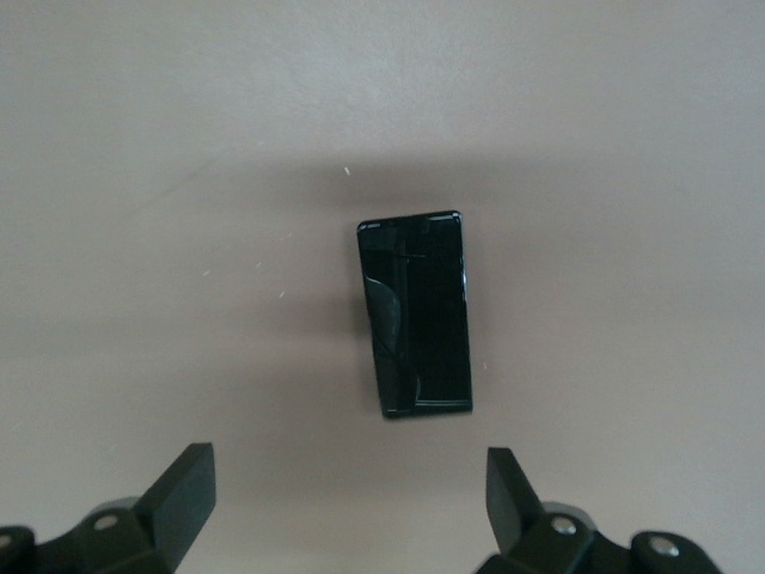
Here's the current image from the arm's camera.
Q: Q: lateral offset of the slim black phone at x=412, y=260 from the end effector's fingertips. Report lengths in m.
A: right 0.031m
Q: In the direction the gripper is pointing, how far off is the slim black phone at x=412, y=260? Report lengths in m.
A: about 0.165m
